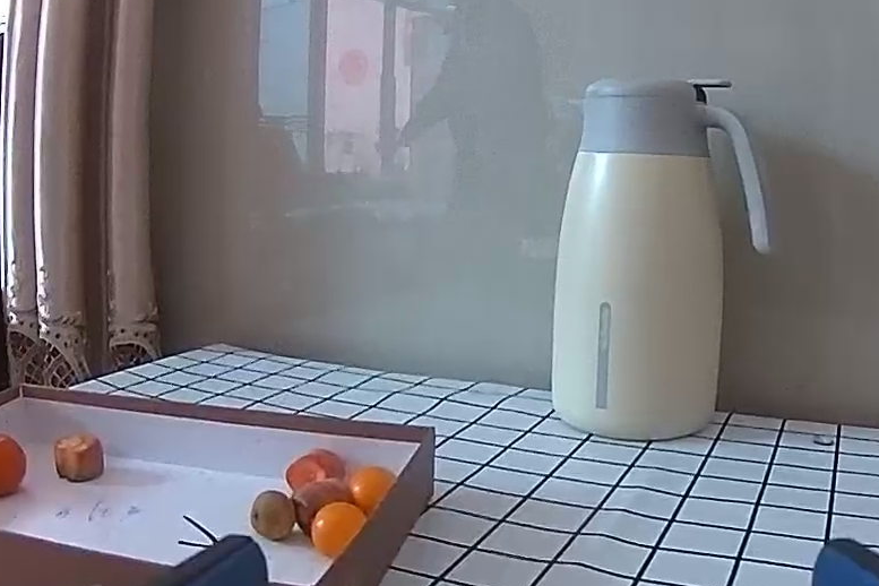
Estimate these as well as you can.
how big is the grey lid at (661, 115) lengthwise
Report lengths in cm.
9.5
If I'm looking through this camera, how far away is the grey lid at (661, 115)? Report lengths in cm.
61.4
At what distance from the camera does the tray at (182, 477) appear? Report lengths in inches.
20.8
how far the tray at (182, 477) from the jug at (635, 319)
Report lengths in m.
0.345
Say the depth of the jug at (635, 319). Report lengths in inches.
24.8
